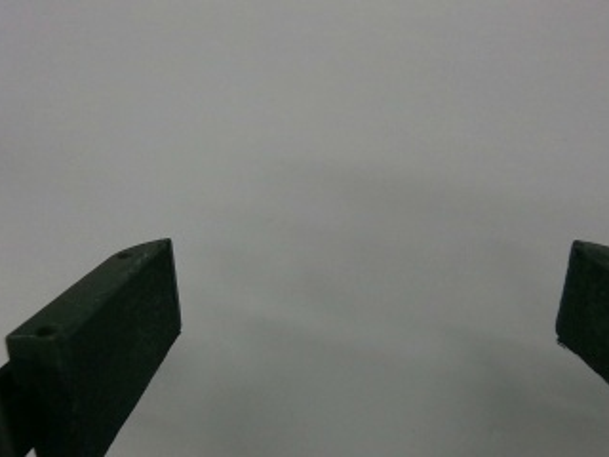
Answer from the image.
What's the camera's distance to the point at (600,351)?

approx. 75 millimetres

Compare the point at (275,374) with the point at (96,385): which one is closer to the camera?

the point at (96,385)

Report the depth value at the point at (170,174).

approx. 159 millimetres

